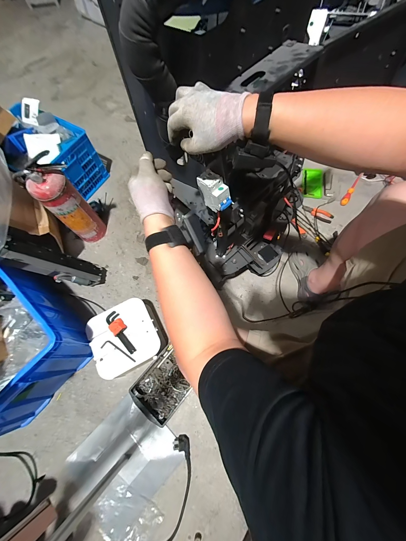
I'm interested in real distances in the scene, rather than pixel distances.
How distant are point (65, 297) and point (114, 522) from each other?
2.621 feet

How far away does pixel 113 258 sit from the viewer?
1035 mm

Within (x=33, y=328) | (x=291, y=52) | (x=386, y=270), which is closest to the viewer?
(x=291, y=52)

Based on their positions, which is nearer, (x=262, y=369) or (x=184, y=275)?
(x=262, y=369)

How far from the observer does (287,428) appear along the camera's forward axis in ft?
0.53

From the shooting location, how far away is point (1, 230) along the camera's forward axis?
2.237 feet

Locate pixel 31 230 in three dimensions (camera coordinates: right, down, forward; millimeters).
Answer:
(-638, -148, 784)

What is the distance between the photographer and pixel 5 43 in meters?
1.62

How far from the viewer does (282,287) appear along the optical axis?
94.1 cm

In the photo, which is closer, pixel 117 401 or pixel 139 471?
pixel 139 471

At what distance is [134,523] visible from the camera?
2.252 ft

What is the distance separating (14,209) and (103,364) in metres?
0.64

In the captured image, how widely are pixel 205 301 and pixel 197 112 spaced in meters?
0.29

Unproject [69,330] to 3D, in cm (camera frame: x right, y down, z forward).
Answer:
(-47.7, 21.6, 75.3)

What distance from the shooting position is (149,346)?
30.75 inches

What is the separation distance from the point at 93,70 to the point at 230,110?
1.94 m

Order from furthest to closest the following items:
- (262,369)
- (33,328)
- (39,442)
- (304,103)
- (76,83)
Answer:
(76,83)
(39,442)
(33,328)
(304,103)
(262,369)

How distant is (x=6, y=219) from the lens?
70.0 centimetres

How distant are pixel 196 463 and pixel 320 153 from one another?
97.9cm

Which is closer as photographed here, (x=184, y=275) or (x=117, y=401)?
(x=184, y=275)

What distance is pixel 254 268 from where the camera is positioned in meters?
0.88

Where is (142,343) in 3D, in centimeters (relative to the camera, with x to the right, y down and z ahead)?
(-22.6, 27.1, 78.1)

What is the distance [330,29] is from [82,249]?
5.769ft
